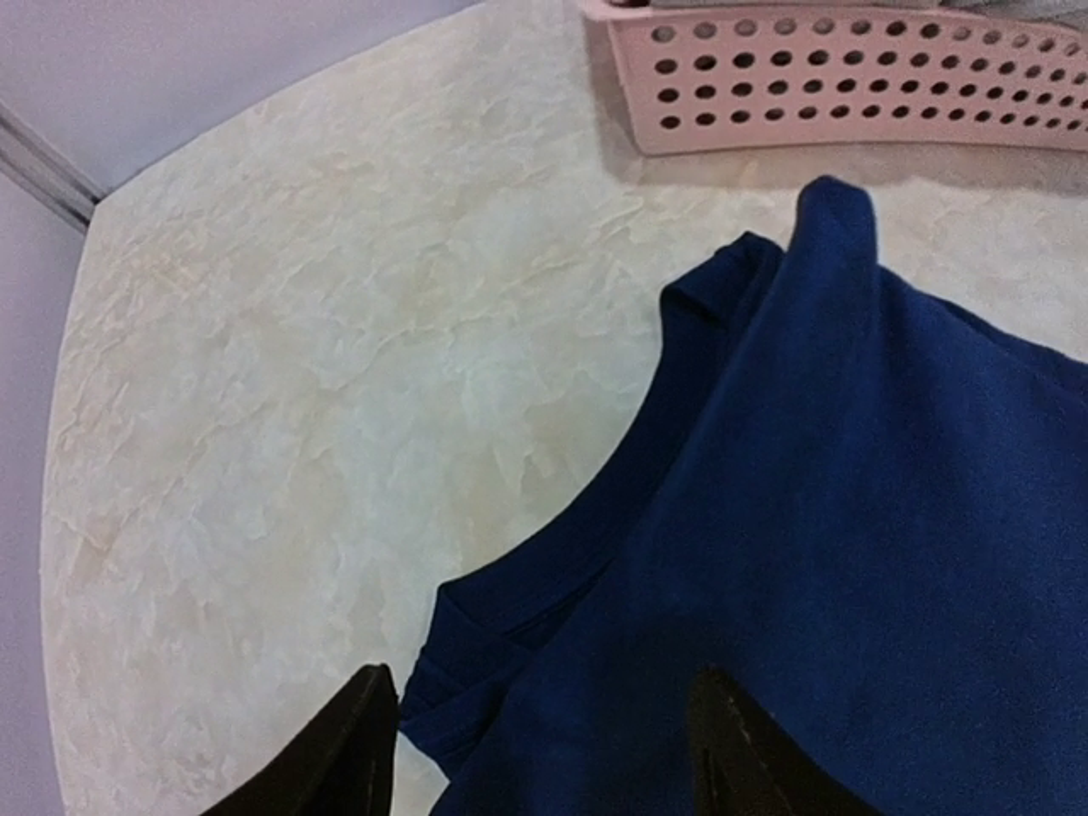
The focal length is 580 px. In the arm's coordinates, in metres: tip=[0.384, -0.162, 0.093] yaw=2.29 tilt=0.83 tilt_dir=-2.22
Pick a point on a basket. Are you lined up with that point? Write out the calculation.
Basket: at (735, 75)
Spot straight below the gripper: (594, 666)
Error right in the picture ≈ 0.066 m
Error up in the picture ≈ 0.198 m
Picture right, in the arm's axes = (cos(yaw), sin(yaw)) = (cos(2.29), sin(2.29)) = (-0.659, 0.752)
Picture up, in the arm's axes = (-sin(yaw), cos(yaw)) = (-0.752, -0.659)
Move = error right × picture right + error up × picture up = 0.066 × (-0.659, 0.752) + 0.198 × (-0.752, -0.659) = (-0.192, -0.081) m
New position = tip + move = (0.384, -0.162) + (-0.192, -0.081) = (0.192, -0.243) m
Distance to move = √((-0.192)² + (-0.081)²) = 0.208 m
Lined up (within 0.02 m)? 0.208 ≥ 0.02, so no
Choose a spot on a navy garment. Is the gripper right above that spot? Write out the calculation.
Navy garment: at (837, 509)
Spot straight below the gripper: (594, 666)
Error right in the picture ≈ 0.073 m
Error up in the picture ≈ 0.041 m
Picture right, in the arm's axes = (cos(yaw), sin(yaw)) = (cos(2.29), sin(2.29)) = (-0.659, 0.752)
Picture up, in the arm's axes = (-sin(yaw), cos(yaw)) = (-0.752, -0.659)
Move = error right × picture right + error up × picture up = 0.073 × (-0.659, 0.752) + 0.041 × (-0.752, -0.659) = (-0.079, 0.028) m
New position = tip + move = (0.384, -0.162) + (-0.079, 0.028) = (0.305, -0.134) m
Distance to move = √((-0.079)² + 0.028²) = 0.084 m
Lined up (within 0.02 m)? 0.084 ≥ 0.02, so no
